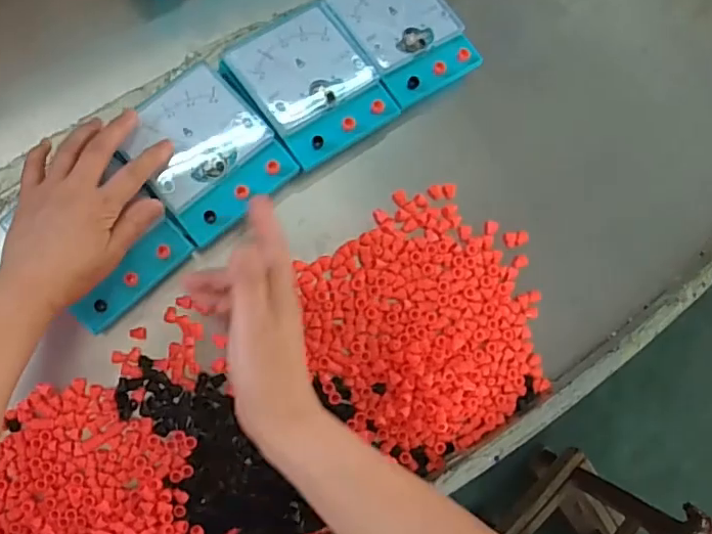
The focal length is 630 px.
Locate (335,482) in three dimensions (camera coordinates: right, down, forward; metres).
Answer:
(-0.008, 0.127, 0.361)

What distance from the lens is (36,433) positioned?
42.2 centimetres

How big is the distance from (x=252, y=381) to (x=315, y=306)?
5.48 inches

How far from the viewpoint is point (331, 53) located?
0.49 meters

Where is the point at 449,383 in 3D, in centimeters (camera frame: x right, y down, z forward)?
(8.0, 9.2, 51.0)

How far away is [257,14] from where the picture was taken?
0.53m

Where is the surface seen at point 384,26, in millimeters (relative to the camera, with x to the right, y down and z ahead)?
(35, -201, 509)

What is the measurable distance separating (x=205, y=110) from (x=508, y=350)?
0.32 metres

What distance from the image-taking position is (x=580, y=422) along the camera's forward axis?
1434mm

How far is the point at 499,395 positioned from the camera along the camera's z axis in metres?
0.53

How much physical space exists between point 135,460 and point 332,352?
0.573 feet

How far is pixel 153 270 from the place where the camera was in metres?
0.44

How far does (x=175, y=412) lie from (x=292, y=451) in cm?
13.4

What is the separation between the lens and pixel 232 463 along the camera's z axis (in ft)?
1.53

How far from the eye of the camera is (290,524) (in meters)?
0.47

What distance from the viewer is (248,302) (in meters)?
0.36
